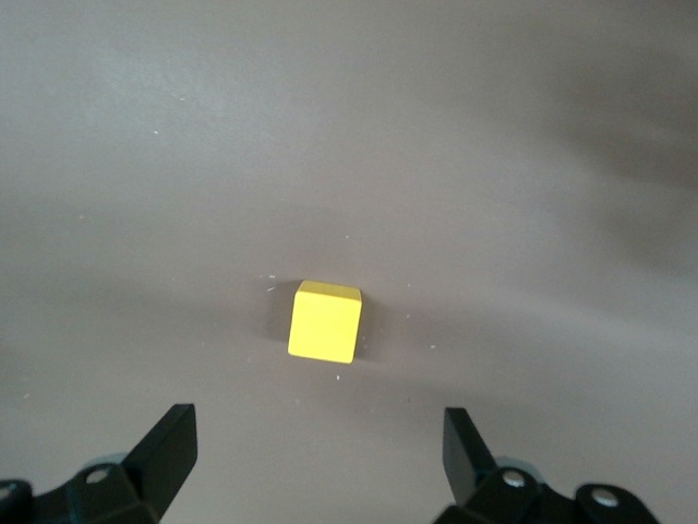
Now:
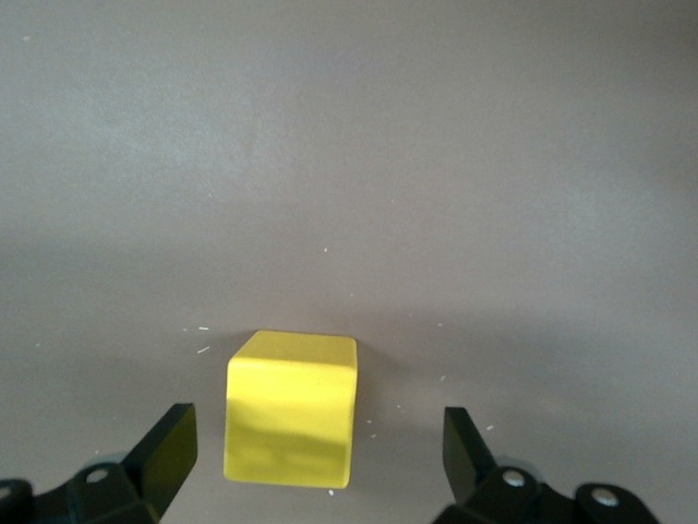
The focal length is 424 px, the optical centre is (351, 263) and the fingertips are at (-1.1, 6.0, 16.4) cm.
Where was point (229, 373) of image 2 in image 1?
[296, 299]
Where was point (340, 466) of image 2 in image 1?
[349, 352]
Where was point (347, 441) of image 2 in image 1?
[353, 340]
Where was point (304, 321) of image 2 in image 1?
[332, 277]
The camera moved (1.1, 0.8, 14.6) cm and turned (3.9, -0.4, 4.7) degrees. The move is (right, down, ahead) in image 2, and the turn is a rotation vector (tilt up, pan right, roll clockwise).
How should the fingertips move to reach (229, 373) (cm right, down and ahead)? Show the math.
In image 1: (296, 299)
Lens distortion: small
Without the rotation = (296, 299) rotated by (-3.9, 0.4, -4.7) degrees = (303, 333)
Parallax in x = 303 - 229 = 74 px
Pixels from centre = 303 - 351 = -48 px
Depth = (focal length * move right - pixels from centre * move ahead) / parallax = (424 * 1.1 - (-48) * 14.6) / 74 = (466.4 - (-700.8)) / 74 = 1167.2 / 74 = 15.8 cm
Right of the camera = (x - centre x) * depth / focal length = (229 - 351) * 15.8 / 424 = -4.5 cm
Down from the camera = (y - centre y) * depth / focal length = (373 - 263) * 15.8 / 424 = 4.1 cm
From the fingertips = (right, down, depth) - fingertips = (-4.5, 4.1, 15.8) - (-1.1, 6.0, 16.4) = (-3.4, -1.9, -0.6) cm
Is that point where the fingertips would close? no
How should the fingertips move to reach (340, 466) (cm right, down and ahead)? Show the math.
In image 1: (349, 352)
Lens distortion: small
Without the rotation = (349, 352) rotated by (-3.9, 0.4, -4.7) degrees = (361, 382)
Parallax in y = 382 - 466 = -84 px
Pixels from centre = 382 - 263 = 119 px
Depth = (focal length * move down - pixels from centre * move ahead) / parallax = (424 * 0.8 - 119 * 14.6) / (-84) = (339.2 - 1737.4) / (-84) = -1398.2 / (-84) = 16.6 cm
Right of the camera = (x - centre x) * depth / focal length = (340 - 351) * 16.6 / 424 = -0.4 cm
Down from the camera = (y - centre y) * depth / focal length = (466 - 263) * 16.6 / 424 = 7.9 cm
From the fingertips = (right, down, depth) - fingertips = (-0.4, 7.9, 16.6) - (-1.1, 6.0, 16.4) = (0.7, 1.9, 0.2) cm
Is that point where the fingertips would close? no
